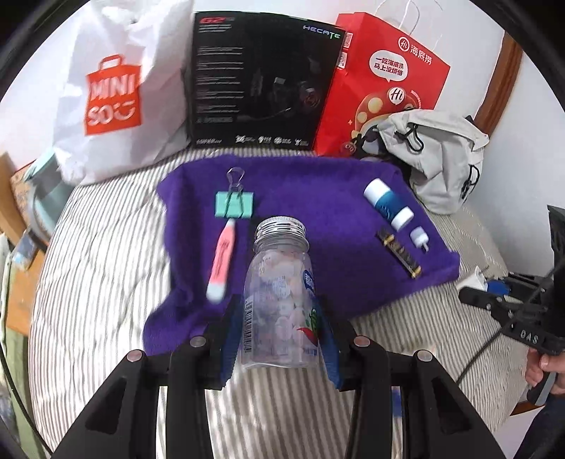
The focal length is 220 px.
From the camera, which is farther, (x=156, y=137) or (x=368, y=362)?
(x=156, y=137)

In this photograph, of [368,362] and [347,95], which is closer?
[368,362]

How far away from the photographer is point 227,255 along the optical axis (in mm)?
204

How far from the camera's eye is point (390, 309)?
8.40 inches

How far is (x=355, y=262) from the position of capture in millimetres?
238

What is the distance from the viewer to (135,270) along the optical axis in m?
0.19

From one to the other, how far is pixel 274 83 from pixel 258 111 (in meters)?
0.05

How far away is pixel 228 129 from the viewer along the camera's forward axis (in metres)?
0.30

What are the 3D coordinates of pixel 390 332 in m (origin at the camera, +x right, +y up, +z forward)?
(0.119, -0.094, 0.198)

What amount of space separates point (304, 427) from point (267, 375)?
0.06 m

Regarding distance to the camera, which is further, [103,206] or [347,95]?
[347,95]

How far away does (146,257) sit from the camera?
0.20m

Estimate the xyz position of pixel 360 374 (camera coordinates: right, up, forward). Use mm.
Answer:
(29, -46, 63)

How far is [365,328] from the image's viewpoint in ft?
0.65

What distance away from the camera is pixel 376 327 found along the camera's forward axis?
7.83 inches

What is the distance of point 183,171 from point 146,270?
0.413 feet

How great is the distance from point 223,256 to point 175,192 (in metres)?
0.09

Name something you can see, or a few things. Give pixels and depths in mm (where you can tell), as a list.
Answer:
- purple cloth [318,198]: 288 mm
- clear plastic candy bottle [279,282]
- white shopping bag [117,88]
- red paper bag [385,78]: 233 mm
- teal binder clip [234,203]: 240 mm
- pink pen [221,261]: 199 mm
